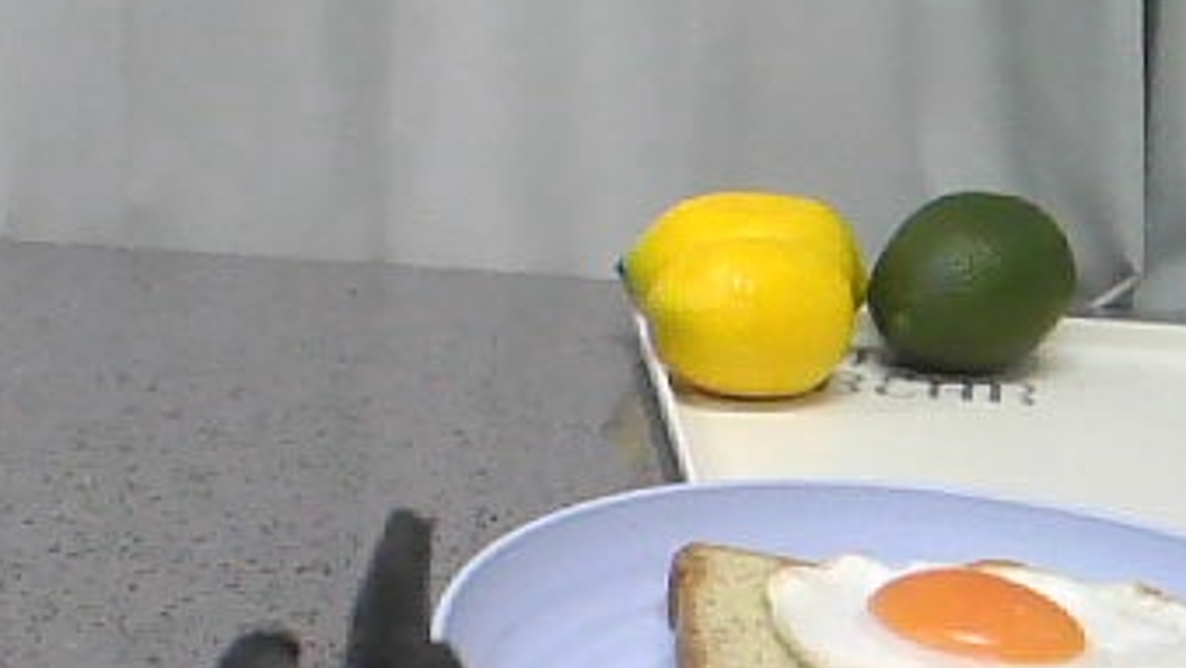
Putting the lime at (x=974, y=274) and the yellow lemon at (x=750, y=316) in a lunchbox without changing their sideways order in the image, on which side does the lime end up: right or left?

right

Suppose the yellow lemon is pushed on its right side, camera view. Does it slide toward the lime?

no

